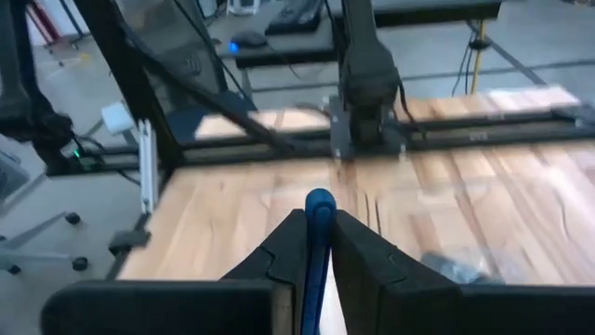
Out of point (276, 233) and point (239, 46), the one further from the camera is point (239, 46).
Along the camera's viewing axis, point (262, 88) is 274.0 cm out.
As the crow flies, point (561, 74) to point (451, 234) is 263.5 cm.
Of point (253, 170) and point (492, 18), the lower depth value goes to point (253, 170).
